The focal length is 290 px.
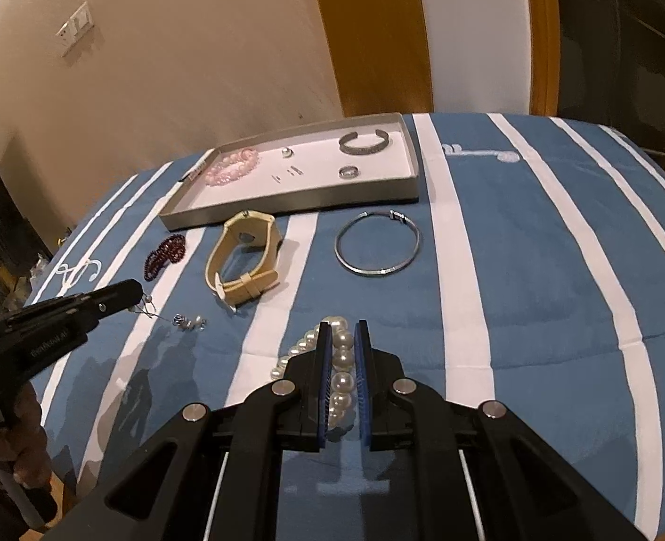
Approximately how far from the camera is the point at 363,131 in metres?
0.387

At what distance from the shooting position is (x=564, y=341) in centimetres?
13.9

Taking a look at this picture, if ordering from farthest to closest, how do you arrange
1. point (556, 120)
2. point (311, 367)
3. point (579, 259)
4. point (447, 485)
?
point (556, 120) > point (579, 259) > point (311, 367) > point (447, 485)

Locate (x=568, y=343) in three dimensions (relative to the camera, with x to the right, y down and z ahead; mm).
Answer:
(150, 49, 137)

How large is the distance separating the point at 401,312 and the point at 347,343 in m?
0.074

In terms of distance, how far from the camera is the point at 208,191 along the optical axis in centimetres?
37.5

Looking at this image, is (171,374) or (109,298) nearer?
(109,298)

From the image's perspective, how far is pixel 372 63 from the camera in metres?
0.390

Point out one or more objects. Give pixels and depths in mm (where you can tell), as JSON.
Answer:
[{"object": "beige watch", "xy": [240, 258], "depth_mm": 259}, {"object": "grey tray", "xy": [297, 204], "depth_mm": 274}, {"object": "thin silver bangle", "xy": [377, 249]}, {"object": "dark red bead string", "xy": [165, 253]}, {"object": "white pearl bracelet", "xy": [304, 345]}, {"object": "pearl cluster earring", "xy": [189, 322], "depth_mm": 219}]

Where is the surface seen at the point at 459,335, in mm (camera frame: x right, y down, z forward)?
(78, 41, 166)

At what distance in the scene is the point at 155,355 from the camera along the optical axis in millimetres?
202

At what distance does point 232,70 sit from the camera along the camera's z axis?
0.432 meters

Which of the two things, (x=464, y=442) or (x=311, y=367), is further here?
(x=311, y=367)

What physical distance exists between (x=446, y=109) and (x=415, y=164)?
0.918ft

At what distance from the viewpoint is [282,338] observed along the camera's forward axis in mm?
193

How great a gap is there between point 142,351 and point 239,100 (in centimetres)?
48.7

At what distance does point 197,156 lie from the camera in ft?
1.677

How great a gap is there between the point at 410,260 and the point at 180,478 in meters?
0.200
